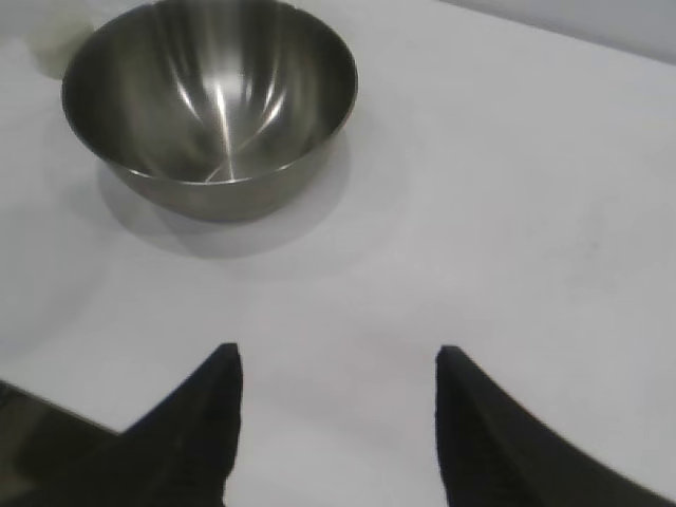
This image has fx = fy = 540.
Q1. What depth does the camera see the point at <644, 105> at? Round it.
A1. Approximately 54 cm

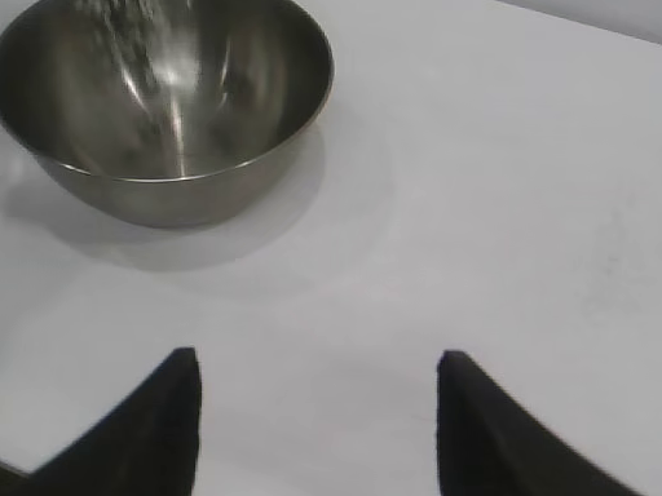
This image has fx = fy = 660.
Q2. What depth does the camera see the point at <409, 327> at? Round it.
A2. Approximately 40 cm

